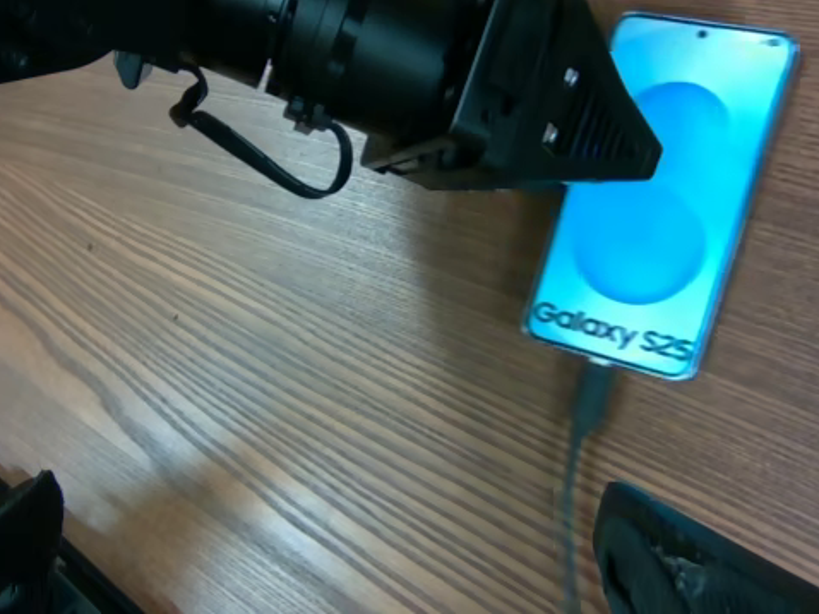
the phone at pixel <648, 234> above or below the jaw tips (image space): above
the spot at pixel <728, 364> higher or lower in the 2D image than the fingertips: higher
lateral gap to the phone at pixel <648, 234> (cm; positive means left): -13.8
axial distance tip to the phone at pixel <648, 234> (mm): 161
